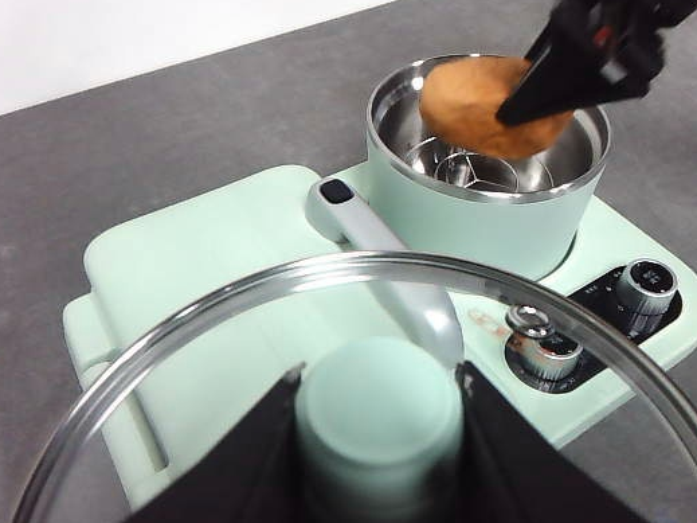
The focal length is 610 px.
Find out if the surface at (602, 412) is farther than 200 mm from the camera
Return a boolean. true
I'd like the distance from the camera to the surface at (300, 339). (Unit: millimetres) about 343 mm
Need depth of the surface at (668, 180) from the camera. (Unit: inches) about 22.0 in
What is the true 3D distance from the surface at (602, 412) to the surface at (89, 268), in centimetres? about 31.8 cm
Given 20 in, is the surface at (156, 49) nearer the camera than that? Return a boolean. false
